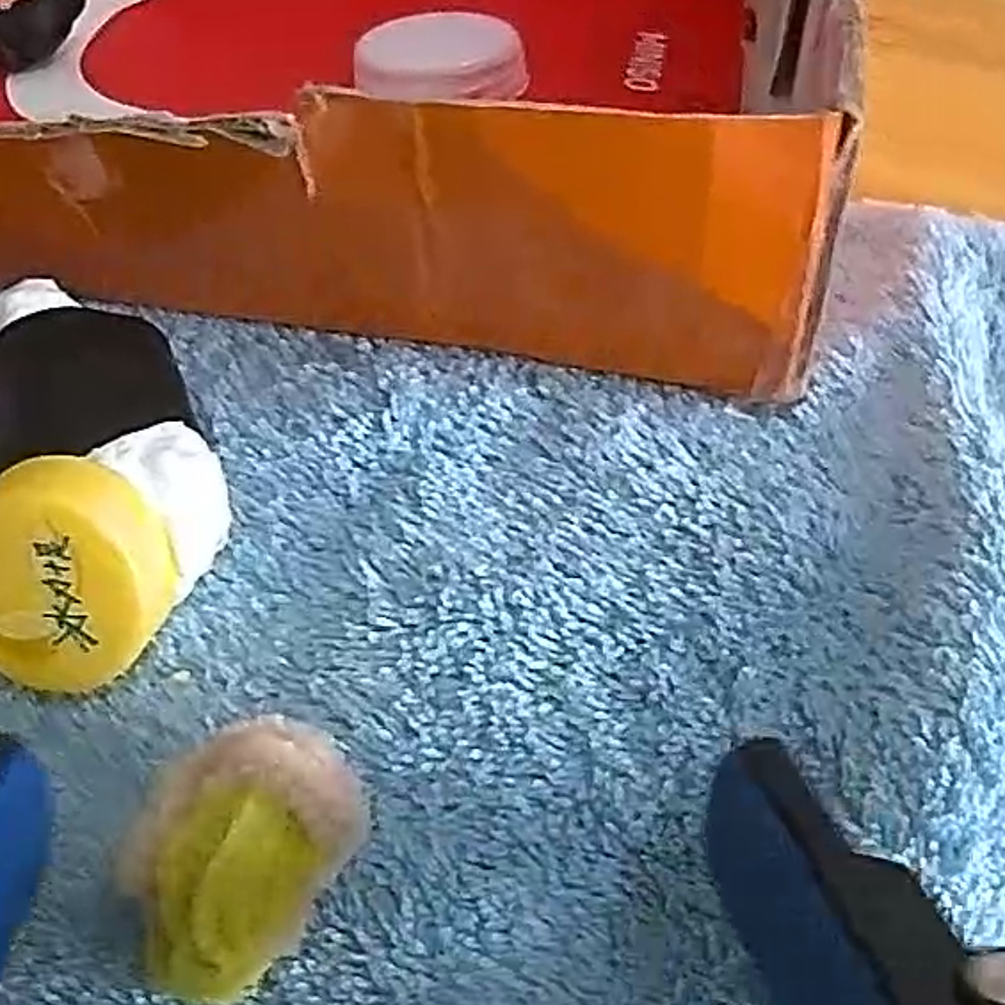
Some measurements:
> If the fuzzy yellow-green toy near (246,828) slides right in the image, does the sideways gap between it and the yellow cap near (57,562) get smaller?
No
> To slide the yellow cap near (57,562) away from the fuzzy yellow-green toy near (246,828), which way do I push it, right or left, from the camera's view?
Left
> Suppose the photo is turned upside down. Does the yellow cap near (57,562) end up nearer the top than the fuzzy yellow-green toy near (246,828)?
No
